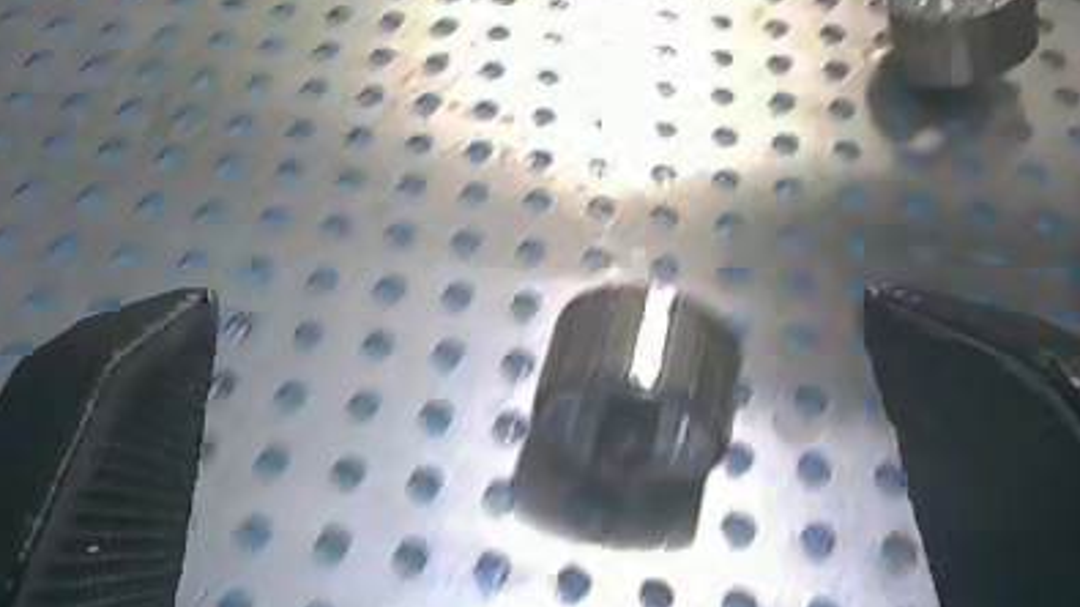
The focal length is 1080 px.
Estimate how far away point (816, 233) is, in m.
0.24
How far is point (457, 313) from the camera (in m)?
0.23
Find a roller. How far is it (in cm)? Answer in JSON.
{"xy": [635, 408], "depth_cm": 18.5}
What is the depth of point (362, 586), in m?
0.19
